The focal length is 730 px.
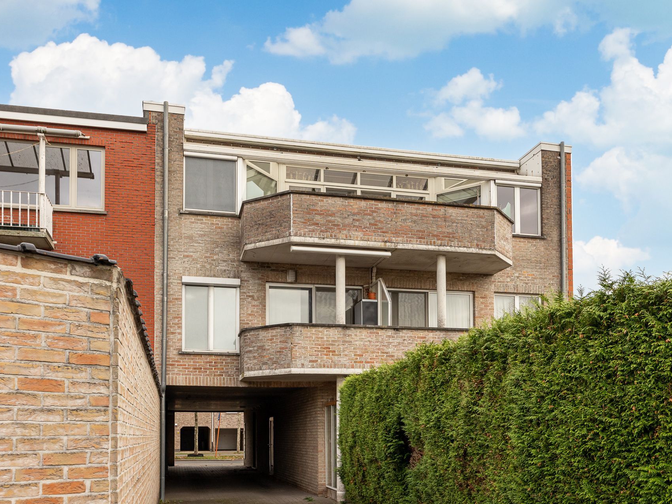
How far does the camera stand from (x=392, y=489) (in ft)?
38.4

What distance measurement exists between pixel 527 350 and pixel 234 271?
12.4 meters

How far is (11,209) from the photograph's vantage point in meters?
15.2

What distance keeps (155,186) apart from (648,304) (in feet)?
48.6

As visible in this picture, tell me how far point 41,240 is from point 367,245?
743 cm

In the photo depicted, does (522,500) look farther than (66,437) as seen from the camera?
Yes

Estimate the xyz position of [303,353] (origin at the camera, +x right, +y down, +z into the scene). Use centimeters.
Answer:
(-74, 233, 1659)

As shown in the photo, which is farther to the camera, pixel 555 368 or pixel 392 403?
pixel 392 403

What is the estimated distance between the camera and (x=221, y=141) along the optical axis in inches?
773

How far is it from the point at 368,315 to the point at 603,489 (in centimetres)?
1303

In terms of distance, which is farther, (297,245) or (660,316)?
(297,245)

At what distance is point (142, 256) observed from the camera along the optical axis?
713 inches

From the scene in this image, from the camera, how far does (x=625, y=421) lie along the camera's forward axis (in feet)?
18.0

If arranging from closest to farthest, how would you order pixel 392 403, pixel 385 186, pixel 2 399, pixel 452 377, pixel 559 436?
1. pixel 2 399
2. pixel 559 436
3. pixel 452 377
4. pixel 392 403
5. pixel 385 186

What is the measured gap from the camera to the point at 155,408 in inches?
517

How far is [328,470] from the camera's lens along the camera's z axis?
18.6m

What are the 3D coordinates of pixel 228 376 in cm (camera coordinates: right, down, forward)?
(-273, 315, 1839)

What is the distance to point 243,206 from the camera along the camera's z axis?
59.7 ft

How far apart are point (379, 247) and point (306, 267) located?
2.35 metres

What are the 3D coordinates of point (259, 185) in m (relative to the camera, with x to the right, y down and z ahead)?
(-2.05, -1.78, 19.47)

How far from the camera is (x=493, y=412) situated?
782cm

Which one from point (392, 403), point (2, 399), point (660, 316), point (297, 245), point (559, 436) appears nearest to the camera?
point (2, 399)

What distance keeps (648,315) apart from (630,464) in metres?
1.13
